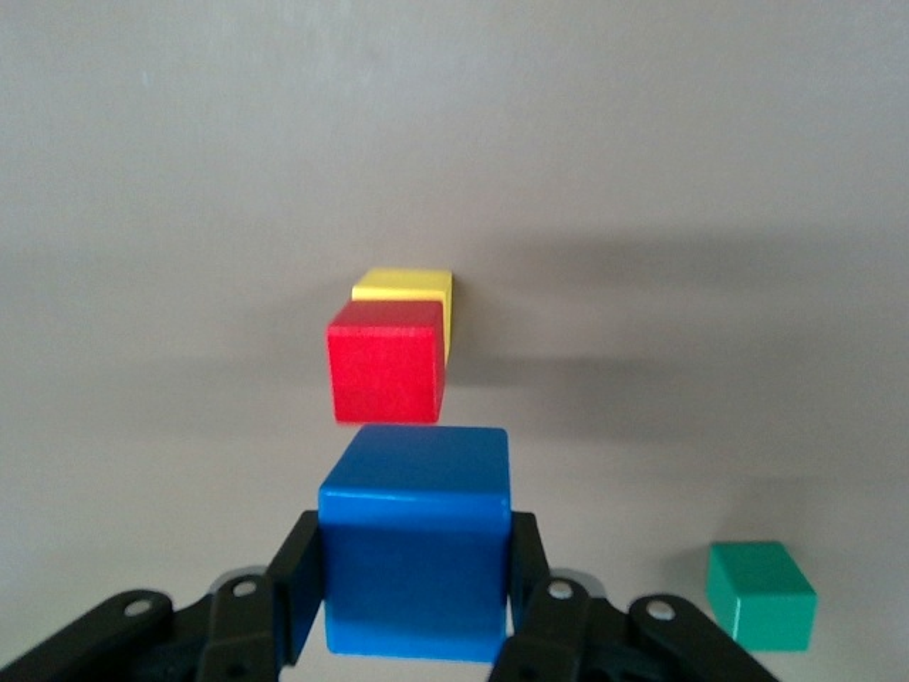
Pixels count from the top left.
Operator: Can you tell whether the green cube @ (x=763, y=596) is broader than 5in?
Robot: No
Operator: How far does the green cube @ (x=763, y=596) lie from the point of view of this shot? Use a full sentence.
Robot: The green cube @ (x=763, y=596) is at a depth of 13.2in.
